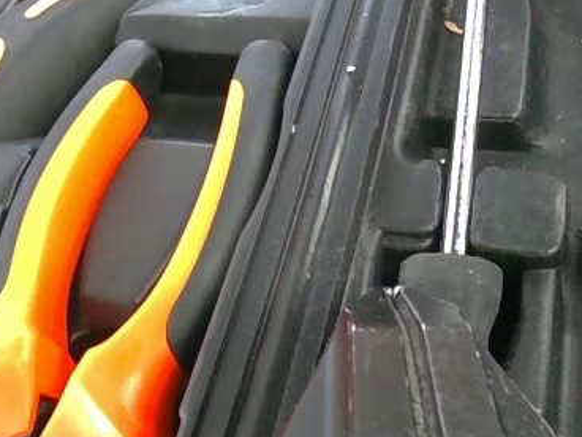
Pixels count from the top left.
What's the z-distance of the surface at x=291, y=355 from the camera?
Roughly 10.1cm from the viewpoint.
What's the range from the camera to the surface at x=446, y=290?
I'd say 10.6cm.
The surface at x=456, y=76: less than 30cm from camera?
Yes.
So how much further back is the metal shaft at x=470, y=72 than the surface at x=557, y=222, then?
by 3.4cm
